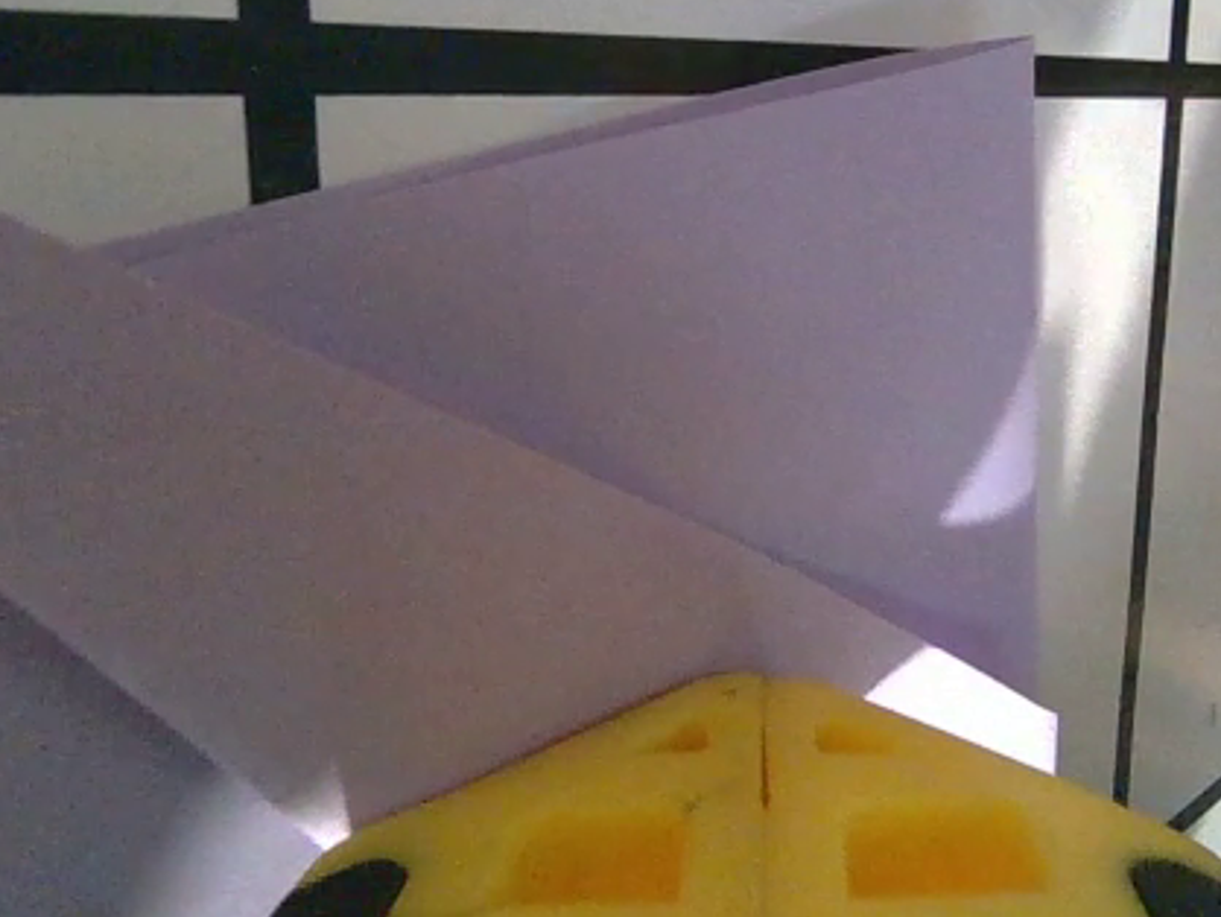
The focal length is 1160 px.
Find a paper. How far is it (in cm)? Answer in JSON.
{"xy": [369, 600], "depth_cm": 6.9}
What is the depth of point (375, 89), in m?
0.067
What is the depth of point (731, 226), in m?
0.085
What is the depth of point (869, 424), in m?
0.098
